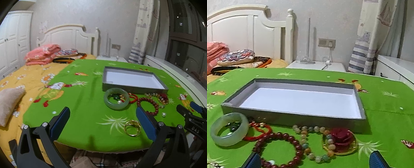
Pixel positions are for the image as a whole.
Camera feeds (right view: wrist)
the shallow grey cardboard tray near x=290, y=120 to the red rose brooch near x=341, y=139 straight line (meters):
0.099
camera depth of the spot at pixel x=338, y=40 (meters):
1.507
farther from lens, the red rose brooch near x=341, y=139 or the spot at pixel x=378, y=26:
spot at pixel x=378, y=26
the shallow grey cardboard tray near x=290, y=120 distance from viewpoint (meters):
0.263
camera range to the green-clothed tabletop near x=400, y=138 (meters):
0.240
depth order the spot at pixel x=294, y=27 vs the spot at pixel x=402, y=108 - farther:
spot at pixel x=294, y=27
